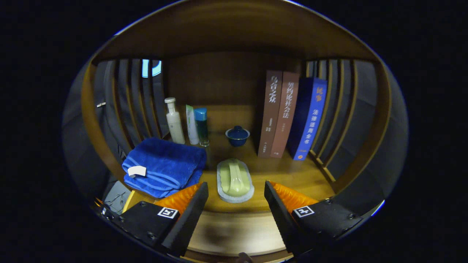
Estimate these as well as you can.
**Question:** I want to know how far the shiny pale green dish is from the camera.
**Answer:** 8.2 inches.

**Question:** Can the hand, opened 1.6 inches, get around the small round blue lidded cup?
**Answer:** No.

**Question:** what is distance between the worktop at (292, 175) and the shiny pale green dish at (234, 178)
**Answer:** 6.3 inches.

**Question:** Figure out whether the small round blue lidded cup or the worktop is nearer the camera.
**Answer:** The worktop.

